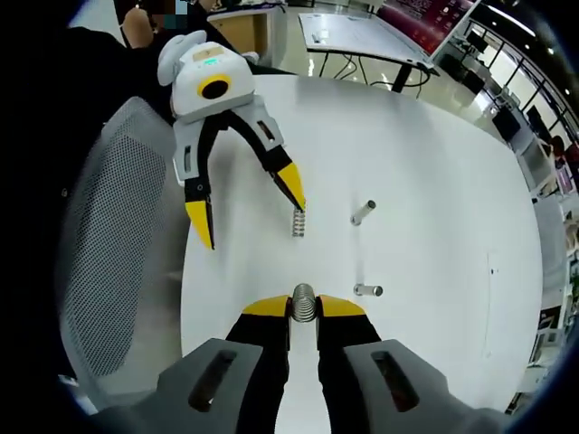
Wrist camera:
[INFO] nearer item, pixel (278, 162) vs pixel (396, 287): Pixel (278, 162)
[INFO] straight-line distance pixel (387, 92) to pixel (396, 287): 0.472 m
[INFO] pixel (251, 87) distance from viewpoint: 0.141 m
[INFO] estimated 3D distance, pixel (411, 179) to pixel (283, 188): 0.245 m
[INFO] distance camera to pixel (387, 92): 0.398 m
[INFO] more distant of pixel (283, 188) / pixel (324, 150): Pixel (324, 150)
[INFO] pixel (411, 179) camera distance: 0.295 m
